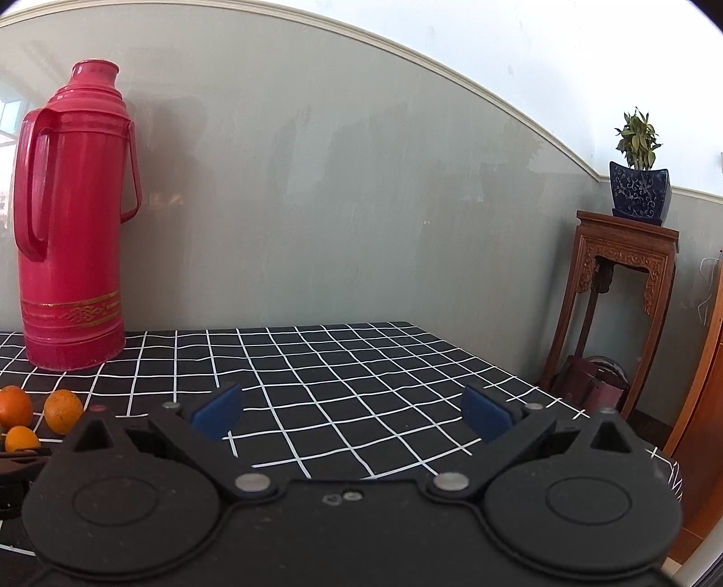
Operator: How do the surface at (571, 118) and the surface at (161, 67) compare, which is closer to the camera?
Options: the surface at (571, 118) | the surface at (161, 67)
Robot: the surface at (161, 67)
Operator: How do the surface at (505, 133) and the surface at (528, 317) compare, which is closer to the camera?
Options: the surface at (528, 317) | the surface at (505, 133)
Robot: the surface at (505, 133)
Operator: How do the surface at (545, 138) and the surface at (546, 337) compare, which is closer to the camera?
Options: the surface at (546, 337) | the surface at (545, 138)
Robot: the surface at (545, 138)
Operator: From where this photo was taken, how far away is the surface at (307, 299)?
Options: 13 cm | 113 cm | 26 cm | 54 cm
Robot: 54 cm
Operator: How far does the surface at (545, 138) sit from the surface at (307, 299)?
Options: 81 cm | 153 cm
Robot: 81 cm
